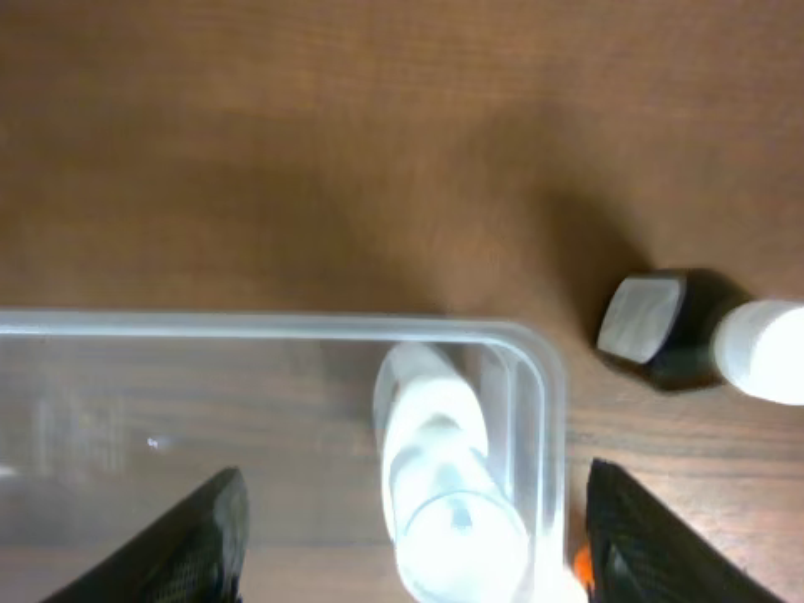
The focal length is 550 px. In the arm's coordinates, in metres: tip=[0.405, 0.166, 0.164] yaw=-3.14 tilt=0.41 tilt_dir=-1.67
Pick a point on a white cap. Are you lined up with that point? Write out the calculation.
White cap: pixel (789, 345)
Going straight down, the gripper lands at: (386, 409)
Gap right in the picture: about 0.116 m
Gap up in the picture: about 0.022 m
Picture right, in the arm's axes = (cos(yaw), sin(yaw)) = (cos(-3.14), sin(-3.14)) = (-1.000, -0.002)
Picture up, in the arm's axes = (-sin(yaw), cos(yaw)) = (0.002, -1.000)
Move = gap right * picture right + gap up * picture up = 0.116 * (-1.000, -0.002) + 0.022 * (0.002, -1.000) = (-0.116, -0.022) m
New position = tip + move = (0.405, 0.166) + (-0.116, -0.022) = (0.289, 0.144) m
Distance to move = sqrt((-0.116)^2 + (-0.022)^2) = 0.118 m
Lined up (within 0.02 m)? 0.118 >= 0.02, so no
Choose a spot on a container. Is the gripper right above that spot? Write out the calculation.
Container: pixel (56, 419)
Going straight down, the gripper lands at: (386, 409)
Gap right in the picture: about -0.157 m
Gap up in the picture: about -0.028 m
Picture right, in the arm's axes = (cos(yaw), sin(yaw)) = (cos(-3.14), sin(-3.14)) = (-1.000, -0.002)
Picture up, in the arm's axes = (-sin(yaw), cos(yaw)) = (0.002, -1.000)
Move = gap right * picture right + gap up * picture up = -0.157 * (-1.000, -0.002) + (-0.028) * (0.002, -1.000) = (0.157, 0.028) m
New position = tip + move = (0.405, 0.166) + (0.157, 0.028) = (0.562, 0.194) m
Distance to move = sqrt(0.157^2 + 0.028^2) = 0.159 m
Lined up (within 0.02 m)? 0.159 >= 0.02, so no
